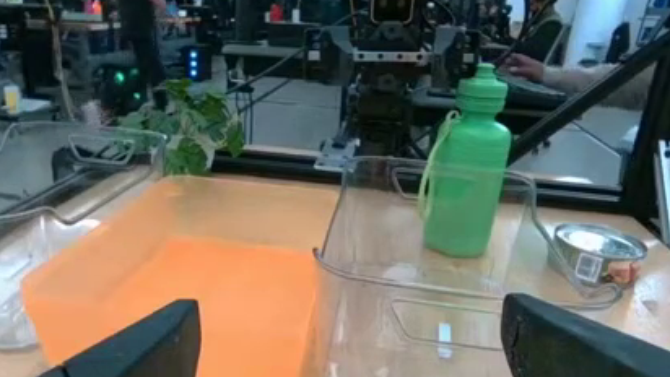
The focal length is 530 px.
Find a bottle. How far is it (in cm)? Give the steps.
Location: (456, 181)
Endpoints: (433, 151), (504, 168)
Apparent size = √((504 − 433)² + (168 − 151)²) = 73 px
Real size ≈ 7.1 cm
Distance from the camera = focal length × real size / apparent size = 530 × 7.1 / 73 = 51.5 cm
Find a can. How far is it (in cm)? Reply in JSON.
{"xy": [600, 251], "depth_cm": 50.4}
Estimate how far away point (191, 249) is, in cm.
54.4
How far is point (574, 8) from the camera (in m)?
3.358
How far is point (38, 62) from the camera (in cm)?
352.4
